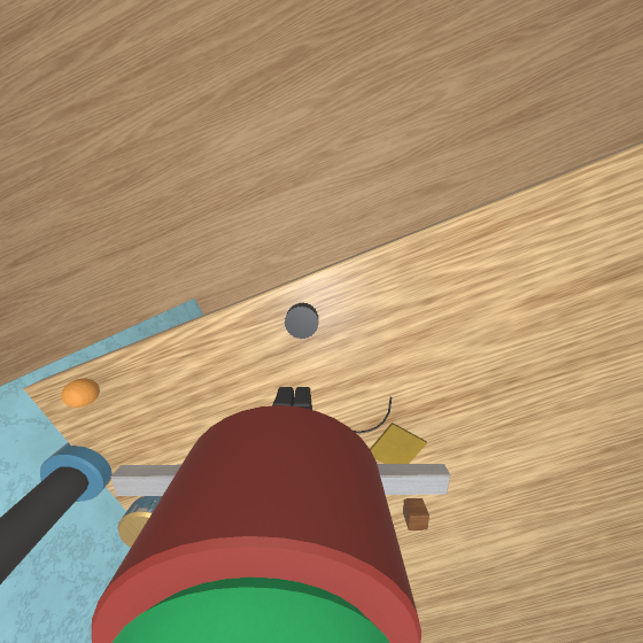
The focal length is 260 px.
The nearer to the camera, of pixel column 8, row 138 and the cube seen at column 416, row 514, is the cube seen at column 416, row 514.
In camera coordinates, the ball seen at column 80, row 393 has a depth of 326 millimetres.
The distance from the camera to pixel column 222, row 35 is 861 millimetres.
